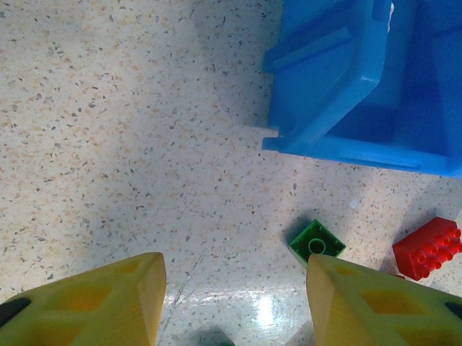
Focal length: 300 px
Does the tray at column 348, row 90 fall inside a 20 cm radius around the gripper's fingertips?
yes
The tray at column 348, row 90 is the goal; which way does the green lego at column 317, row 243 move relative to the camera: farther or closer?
closer
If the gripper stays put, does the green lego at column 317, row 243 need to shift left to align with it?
yes
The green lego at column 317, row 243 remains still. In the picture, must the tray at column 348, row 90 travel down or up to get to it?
down
